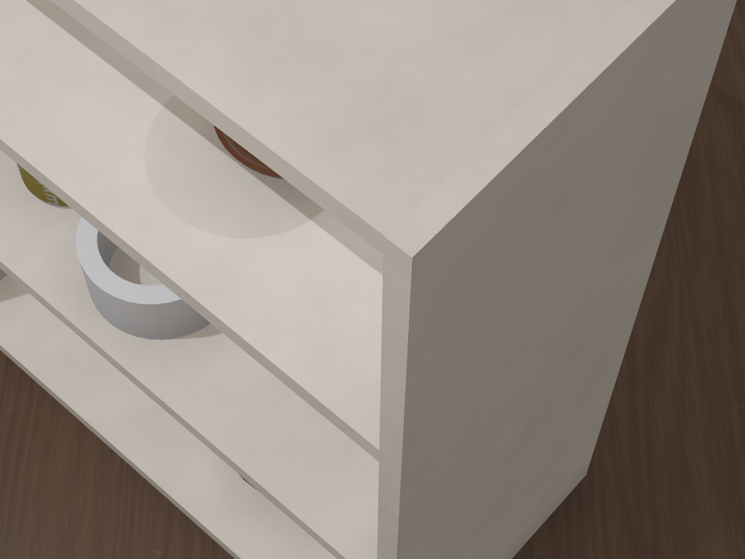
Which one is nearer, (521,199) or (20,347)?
(521,199)

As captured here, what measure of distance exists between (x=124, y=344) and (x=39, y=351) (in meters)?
0.247

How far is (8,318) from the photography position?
1.253 meters

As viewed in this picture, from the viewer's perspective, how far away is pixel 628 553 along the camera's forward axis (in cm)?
117.0

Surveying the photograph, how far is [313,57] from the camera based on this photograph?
62.6 cm

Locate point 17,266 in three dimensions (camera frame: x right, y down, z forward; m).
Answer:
(-0.239, -0.009, 1.043)

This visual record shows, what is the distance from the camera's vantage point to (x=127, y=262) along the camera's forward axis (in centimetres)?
104.5

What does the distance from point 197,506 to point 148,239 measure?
0.403m

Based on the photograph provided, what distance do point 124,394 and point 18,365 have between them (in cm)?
9.5

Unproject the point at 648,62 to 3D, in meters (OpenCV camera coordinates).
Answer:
(0.119, -0.093, 0.664)

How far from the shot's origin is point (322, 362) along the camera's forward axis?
2.568 ft

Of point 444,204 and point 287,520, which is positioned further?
point 287,520

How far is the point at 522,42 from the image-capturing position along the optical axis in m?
0.630

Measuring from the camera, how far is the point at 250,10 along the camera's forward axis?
2.093 feet

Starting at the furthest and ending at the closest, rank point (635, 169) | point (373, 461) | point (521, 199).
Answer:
point (373, 461) → point (635, 169) → point (521, 199)

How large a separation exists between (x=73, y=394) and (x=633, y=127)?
0.643 meters

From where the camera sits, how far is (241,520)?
1.167 metres

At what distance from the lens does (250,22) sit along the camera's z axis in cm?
63.5

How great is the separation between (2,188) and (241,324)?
13.80 inches

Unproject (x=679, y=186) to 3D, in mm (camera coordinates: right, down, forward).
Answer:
(266, -80, 1336)

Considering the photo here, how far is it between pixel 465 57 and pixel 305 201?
0.731 ft

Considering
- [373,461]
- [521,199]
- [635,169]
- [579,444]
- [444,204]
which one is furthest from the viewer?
[579,444]

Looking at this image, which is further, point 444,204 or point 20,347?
point 20,347
